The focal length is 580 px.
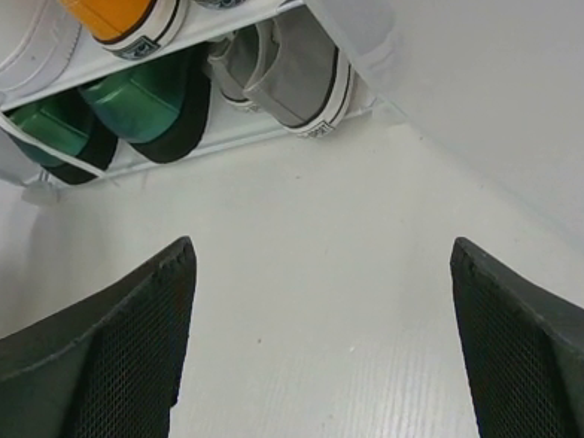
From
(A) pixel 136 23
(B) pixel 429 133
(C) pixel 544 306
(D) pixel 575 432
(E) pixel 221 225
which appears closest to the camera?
(D) pixel 575 432

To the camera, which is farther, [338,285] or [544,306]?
[338,285]

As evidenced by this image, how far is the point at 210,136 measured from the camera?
0.548m

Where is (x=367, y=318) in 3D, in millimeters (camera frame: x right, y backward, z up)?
(56, -432, -72)

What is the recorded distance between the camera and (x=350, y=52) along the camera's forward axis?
1.237 feet

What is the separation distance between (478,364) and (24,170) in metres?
0.593

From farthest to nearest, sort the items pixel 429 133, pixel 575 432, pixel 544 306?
1. pixel 429 133
2. pixel 544 306
3. pixel 575 432

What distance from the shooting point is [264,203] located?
510mm

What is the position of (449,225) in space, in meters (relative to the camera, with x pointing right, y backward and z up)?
(0.115, -0.421, -0.005)

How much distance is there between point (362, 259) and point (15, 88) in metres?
0.297

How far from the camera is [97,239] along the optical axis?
1.958 ft

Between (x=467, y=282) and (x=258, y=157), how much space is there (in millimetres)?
413

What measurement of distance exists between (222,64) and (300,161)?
0.106 meters

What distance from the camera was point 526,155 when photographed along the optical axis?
397mm

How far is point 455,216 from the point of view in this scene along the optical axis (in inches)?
16.58

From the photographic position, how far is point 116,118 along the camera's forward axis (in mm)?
503

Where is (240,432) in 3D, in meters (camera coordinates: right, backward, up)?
(-0.038, -0.454, -0.160)

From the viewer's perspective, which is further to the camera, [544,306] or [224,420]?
[224,420]

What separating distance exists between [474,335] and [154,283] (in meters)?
0.067

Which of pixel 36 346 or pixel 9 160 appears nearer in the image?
pixel 36 346

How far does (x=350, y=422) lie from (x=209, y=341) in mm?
140

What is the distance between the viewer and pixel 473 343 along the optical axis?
0.125 m

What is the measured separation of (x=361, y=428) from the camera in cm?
41.0
